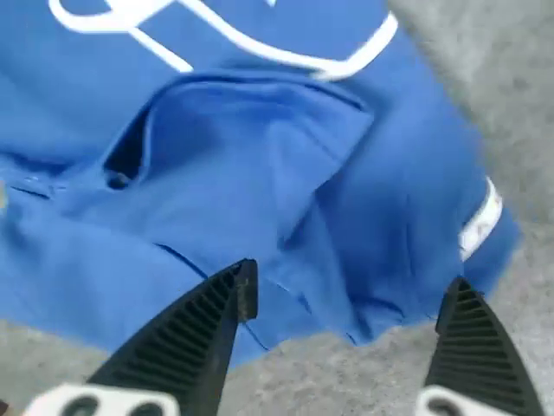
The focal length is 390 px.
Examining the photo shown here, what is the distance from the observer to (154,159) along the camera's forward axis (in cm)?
15.0

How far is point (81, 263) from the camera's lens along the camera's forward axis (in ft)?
0.577

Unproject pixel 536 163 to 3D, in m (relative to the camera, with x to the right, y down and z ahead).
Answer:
(0.115, -0.018, 0.173)

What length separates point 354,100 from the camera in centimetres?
14.0

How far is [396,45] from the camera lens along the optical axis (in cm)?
14.3

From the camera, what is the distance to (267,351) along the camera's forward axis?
19.6cm

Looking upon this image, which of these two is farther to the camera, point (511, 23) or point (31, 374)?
point (31, 374)

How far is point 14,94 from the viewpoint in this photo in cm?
14.7

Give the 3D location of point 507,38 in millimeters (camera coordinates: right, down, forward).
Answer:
(91, -64, 153)

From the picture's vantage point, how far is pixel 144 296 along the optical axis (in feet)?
0.593

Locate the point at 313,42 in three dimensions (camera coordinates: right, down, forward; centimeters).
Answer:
(1.5, -5.8, 14.2)

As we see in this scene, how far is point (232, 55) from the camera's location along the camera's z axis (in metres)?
0.143

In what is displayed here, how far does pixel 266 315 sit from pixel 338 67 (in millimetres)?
111

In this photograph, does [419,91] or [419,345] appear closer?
[419,91]

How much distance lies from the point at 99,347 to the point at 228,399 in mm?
74

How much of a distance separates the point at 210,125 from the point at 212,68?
20 mm

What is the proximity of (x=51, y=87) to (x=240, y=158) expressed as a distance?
0.074 meters

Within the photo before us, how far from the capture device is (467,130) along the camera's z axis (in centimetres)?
15.4

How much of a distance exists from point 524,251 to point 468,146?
0.240 feet

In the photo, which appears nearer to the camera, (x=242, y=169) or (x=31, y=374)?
(x=242, y=169)

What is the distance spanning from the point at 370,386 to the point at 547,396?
108mm
